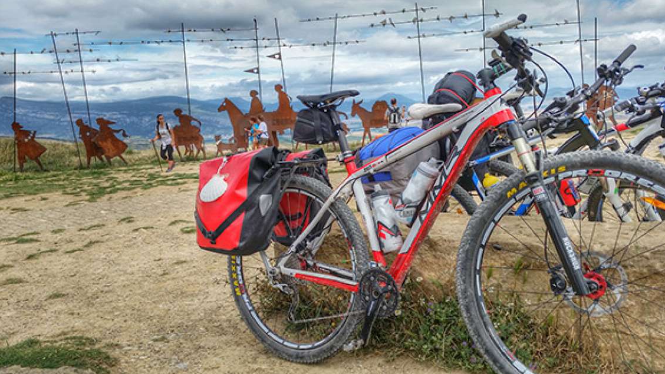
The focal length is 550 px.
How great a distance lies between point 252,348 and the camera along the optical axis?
11.7 feet

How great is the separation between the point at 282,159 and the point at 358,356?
1.26 meters

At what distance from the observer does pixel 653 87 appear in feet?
14.0

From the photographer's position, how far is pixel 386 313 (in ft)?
9.73

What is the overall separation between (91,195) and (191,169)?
495cm

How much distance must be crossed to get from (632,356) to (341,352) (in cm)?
156

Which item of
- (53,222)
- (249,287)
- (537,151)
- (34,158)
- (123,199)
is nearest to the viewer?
(537,151)

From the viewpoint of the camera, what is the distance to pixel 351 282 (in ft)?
10.2

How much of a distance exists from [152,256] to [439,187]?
442cm

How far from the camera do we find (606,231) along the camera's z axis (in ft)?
9.77

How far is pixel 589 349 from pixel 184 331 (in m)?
2.65

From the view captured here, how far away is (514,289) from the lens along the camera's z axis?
120 inches

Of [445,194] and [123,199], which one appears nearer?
[445,194]

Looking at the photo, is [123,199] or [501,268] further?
[123,199]

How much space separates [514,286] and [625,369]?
2.13 feet

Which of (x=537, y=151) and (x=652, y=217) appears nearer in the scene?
(x=537, y=151)

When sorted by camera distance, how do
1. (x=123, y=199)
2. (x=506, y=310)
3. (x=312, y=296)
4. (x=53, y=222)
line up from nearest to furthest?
(x=506, y=310) < (x=312, y=296) < (x=53, y=222) < (x=123, y=199)

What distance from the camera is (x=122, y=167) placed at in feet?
60.6

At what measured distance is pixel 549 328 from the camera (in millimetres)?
2882

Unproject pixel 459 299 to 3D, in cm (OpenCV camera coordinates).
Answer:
(60, 53, 262)

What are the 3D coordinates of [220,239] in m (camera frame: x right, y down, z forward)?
(-0.65, 0.30, 3.18)

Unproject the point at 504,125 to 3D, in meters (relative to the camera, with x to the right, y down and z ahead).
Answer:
(0.78, -0.28, 2.51)

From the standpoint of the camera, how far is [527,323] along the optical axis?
2928 millimetres
